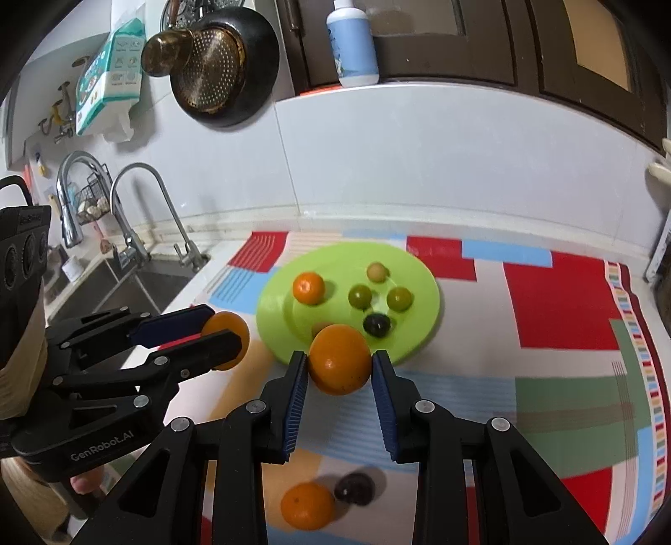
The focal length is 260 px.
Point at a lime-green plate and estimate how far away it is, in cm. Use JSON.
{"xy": [285, 322], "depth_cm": 29.6}
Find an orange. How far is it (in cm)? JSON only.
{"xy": [341, 364], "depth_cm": 10.7}
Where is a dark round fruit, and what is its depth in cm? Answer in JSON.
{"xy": [355, 489], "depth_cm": 14.3}
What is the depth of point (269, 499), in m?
0.157
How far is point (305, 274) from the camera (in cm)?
30.9
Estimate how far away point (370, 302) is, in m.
0.296
